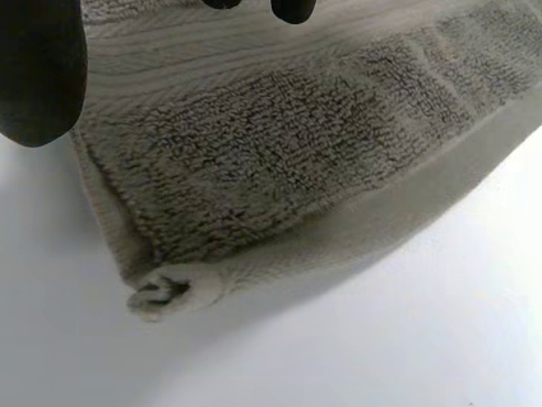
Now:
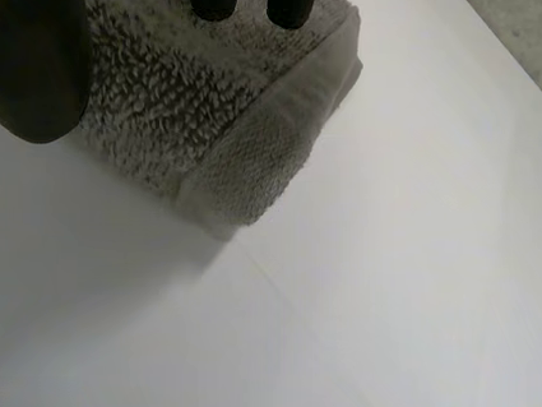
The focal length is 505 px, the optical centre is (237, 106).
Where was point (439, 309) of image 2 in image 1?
out of view
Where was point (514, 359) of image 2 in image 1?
out of view
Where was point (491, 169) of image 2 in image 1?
out of view
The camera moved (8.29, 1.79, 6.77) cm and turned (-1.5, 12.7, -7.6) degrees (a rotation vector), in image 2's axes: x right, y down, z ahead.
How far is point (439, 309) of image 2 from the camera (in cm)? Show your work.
Same point in image 1: out of view, so can't triangulate
Depth by eye ≈ 20.7 cm
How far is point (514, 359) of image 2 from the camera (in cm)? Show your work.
Same point in image 1: out of view, so can't triangulate
Depth by eye ≈ 22.8 cm
